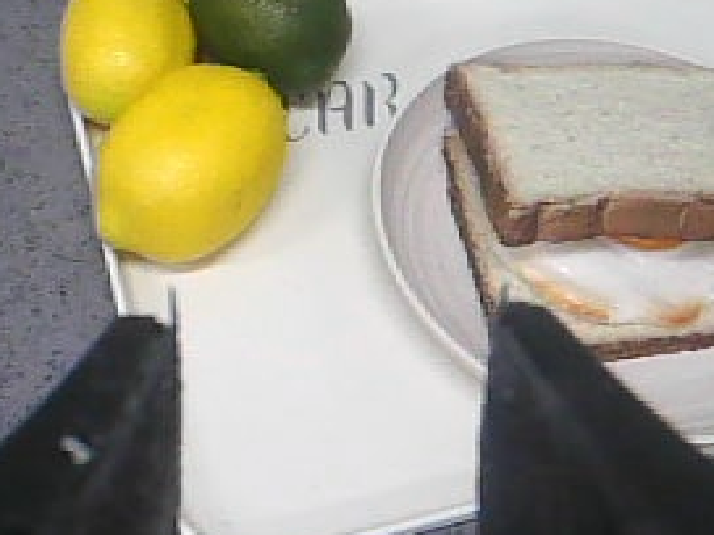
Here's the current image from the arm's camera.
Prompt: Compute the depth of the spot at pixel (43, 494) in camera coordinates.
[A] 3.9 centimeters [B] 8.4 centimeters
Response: [B] 8.4 centimeters

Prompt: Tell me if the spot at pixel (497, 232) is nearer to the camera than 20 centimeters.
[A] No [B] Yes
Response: [A] No

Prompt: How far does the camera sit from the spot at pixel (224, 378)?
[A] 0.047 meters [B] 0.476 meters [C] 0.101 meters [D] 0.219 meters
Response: [B] 0.476 meters

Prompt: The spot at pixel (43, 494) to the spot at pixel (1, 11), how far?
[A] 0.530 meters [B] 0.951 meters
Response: [A] 0.530 meters

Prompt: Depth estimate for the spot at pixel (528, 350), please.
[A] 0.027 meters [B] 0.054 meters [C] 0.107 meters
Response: [C] 0.107 meters

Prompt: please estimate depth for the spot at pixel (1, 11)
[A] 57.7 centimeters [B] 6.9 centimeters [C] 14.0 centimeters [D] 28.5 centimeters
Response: [A] 57.7 centimeters

